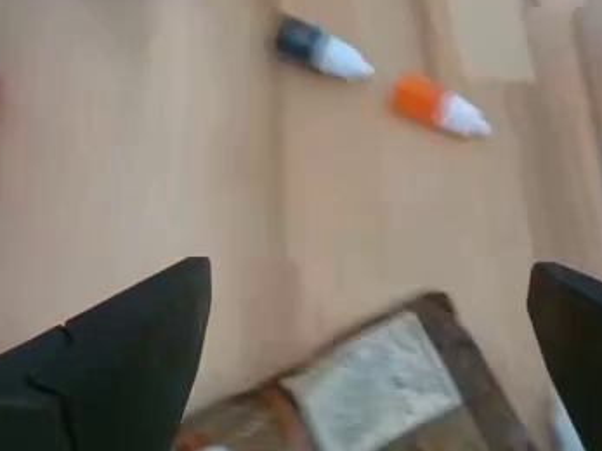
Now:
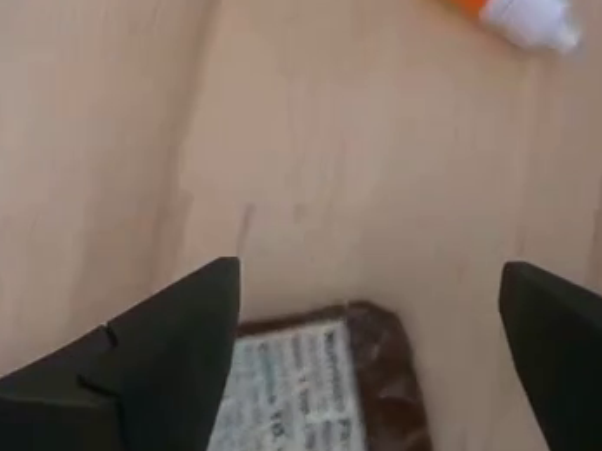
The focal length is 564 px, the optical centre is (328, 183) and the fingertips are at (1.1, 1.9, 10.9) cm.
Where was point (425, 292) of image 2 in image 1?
[456, 282]
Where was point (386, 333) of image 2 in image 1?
[446, 313]
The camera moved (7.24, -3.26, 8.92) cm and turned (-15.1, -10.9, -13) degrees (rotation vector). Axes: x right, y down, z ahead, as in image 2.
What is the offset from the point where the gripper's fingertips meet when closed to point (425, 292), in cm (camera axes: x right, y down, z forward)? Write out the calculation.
Same point in image 1: (456, 282)
Lens distortion: small
Corrected for the turn = (456, 282) rotated by (15.1, 10.9, 13) degrees = (561, 174)
Parallax in x = 561 - 425 = 136 px
Pixels from centre = 561 - 328 = 233 px
Depth = (focal length * move right - pixels from centre * move ahead) / parallax = (564 * 7.24 - 233 * 8.92) / 136 = (4083.36 - 2078.36) / 136 = 2005 / 136 = 14.7 cm
Right of the camera = (x - centre x) * depth / focal length = (425 - 328) * 14.7 / 564 = 2.5 cm
Down from the camera = (y - centre y) * depth / focal length = (292 - 183) * 14.7 / 564 = 2.8 cm
Offset = (right, down, depth) - fingertips = (2.5, 2.8, 14.7) - (1.1, 1.9, 10.9) = (1.4, 0.9, 3.8) cm
Between the fingers? no
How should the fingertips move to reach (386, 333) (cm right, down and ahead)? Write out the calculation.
Same point in image 1: (446, 313)
Lens distortion: small
Corrected for the turn = (446, 313) rotated by (15.1, 10.9, 13) degrees = (541, 202)
Parallax in x = 541 - 386 = 155 px
Pixels from centre = 541 - 328 = 213 px
Depth = (focal length * move right - pixels from centre * move ahead) / parallax = (564 * 7.24 - 213 * 8.92) / 155 = (4083.36 - 1899.96) / 155 = 2183.4 / 155 = 14.1 cm
Right of the camera = (x - centre x) * depth / focal length = (386 - 328) * 14.1 / 564 = 1.4 cm
Down from the camera = (y - centre y) * depth / focal length = (333 - 183) * 14.1 / 564 = 3.8 cm
Offset = (right, down, depth) - fingertips = (1.4, 3.8, 14.1) - (1.1, 1.9, 10.9) = (0.3, 1.9, 3.2) cm
Between the fingers? no
